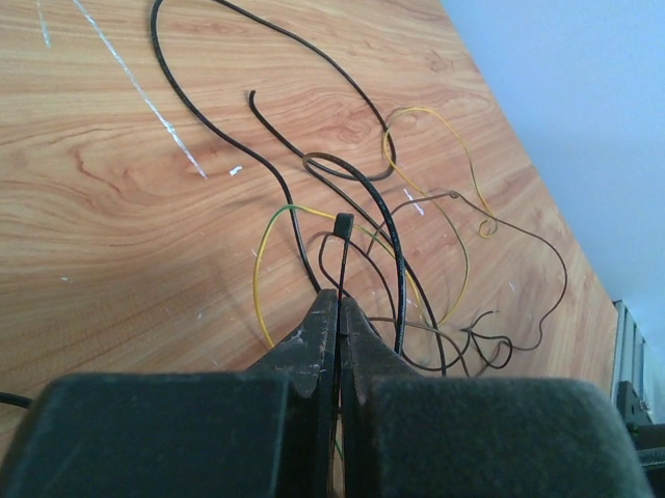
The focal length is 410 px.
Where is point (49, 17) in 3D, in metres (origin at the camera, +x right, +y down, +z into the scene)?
(-0.123, -0.100, 0.171)

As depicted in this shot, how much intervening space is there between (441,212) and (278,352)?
27.8 centimetres

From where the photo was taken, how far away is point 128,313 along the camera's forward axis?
147 millimetres

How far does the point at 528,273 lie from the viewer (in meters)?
0.423

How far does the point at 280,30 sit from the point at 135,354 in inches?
9.43

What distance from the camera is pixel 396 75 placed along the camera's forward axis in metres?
0.392

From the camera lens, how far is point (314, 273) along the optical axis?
21.8 centimetres

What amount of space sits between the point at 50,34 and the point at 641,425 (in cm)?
57.8

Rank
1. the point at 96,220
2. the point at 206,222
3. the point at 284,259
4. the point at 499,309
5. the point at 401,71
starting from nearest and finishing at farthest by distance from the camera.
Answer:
1. the point at 96,220
2. the point at 206,222
3. the point at 284,259
4. the point at 499,309
5. the point at 401,71

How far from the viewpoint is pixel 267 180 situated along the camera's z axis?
221 mm

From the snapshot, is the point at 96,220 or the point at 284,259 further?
the point at 284,259

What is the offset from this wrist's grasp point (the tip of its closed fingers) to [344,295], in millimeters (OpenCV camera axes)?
(4, 5, 76)

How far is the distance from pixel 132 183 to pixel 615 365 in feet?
1.904

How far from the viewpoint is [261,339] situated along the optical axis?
0.592ft

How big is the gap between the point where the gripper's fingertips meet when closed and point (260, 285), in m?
0.056

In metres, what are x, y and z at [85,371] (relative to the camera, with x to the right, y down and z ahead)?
(-0.086, 0.040, 0.135)

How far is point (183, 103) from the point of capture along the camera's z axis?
20.2 cm

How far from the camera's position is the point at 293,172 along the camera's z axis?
23.7 cm

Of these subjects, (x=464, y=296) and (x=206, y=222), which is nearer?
(x=206, y=222)

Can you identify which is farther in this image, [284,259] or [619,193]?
[619,193]

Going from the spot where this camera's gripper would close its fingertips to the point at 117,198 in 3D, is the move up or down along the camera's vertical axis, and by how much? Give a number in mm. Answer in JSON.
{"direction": "up", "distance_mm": 40}

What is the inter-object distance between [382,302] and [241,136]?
0.126 m

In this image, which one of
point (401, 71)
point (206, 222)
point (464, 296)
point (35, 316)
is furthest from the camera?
point (401, 71)

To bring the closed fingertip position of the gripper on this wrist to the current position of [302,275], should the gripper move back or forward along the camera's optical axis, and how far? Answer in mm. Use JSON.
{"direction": "forward", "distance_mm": 63}

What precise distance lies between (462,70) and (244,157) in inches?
17.38

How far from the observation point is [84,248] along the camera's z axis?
146 millimetres

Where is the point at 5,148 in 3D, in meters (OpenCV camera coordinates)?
(-0.117, -0.037, 0.141)
